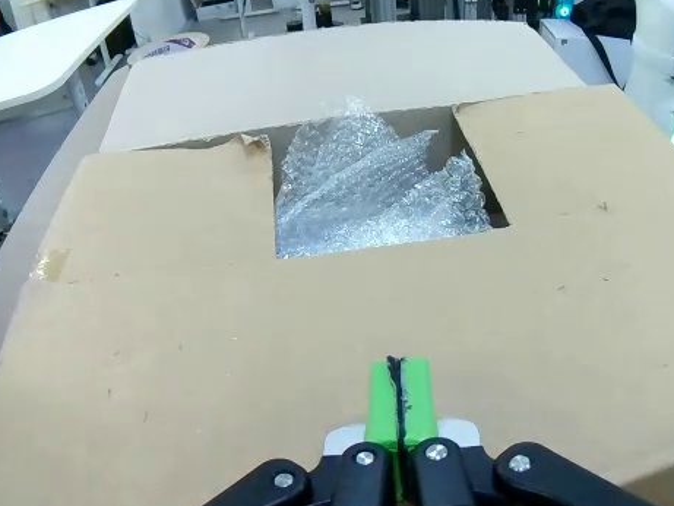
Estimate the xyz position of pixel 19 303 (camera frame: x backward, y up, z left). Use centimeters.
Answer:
(-21.5, -2.4, 14.8)

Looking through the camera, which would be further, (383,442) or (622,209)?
(622,209)

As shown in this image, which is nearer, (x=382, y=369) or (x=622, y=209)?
(x=382, y=369)

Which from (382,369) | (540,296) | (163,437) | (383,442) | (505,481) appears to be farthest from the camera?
(540,296)

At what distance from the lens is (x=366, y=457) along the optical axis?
0.101 meters

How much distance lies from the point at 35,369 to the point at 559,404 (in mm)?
195

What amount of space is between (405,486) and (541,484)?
34 millimetres

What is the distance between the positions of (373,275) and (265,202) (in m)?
0.077

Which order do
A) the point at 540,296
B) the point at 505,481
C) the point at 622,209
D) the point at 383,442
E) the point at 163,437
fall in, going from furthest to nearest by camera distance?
the point at 622,209 → the point at 540,296 → the point at 163,437 → the point at 383,442 → the point at 505,481

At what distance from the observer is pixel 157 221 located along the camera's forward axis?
25.5 centimetres

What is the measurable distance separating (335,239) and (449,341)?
0.085 meters

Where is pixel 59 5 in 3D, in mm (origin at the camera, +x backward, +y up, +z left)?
(-3170, 1771, 2034)

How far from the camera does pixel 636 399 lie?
153 mm

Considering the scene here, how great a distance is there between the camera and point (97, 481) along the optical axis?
149 millimetres

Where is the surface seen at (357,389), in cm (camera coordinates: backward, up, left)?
(-17.1, -4.5, -0.7)

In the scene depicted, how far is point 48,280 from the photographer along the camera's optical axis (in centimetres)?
22.7

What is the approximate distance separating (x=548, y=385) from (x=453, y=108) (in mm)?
206

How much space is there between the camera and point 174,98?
1.130 feet

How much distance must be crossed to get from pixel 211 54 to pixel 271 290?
0.260m

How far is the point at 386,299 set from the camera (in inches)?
7.92

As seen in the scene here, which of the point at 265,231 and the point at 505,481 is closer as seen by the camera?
the point at 505,481

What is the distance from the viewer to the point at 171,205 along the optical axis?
0.263 meters

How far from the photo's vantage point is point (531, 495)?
85mm
